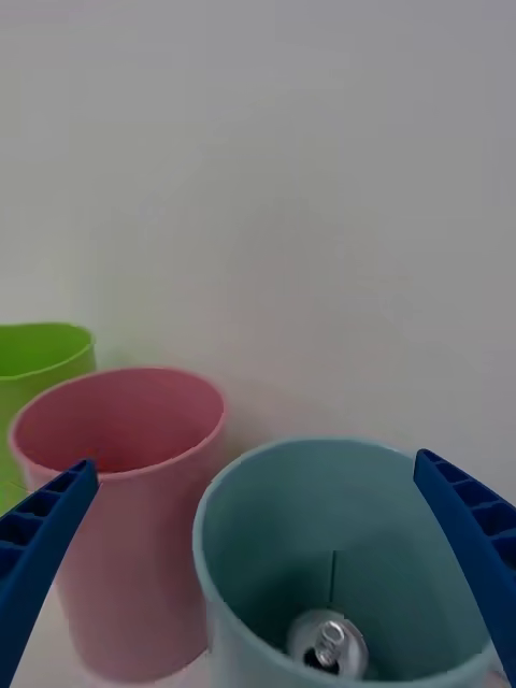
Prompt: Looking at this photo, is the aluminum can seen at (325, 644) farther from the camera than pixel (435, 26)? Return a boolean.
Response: True

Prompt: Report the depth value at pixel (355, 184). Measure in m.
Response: 0.320 meters

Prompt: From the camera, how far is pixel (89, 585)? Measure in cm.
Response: 30.9 centimeters

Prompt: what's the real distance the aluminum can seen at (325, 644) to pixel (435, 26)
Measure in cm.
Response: 44.0 centimeters

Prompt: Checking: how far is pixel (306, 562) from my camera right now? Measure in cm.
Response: 33.4 centimeters

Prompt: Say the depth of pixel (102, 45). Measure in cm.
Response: 40.1 centimeters

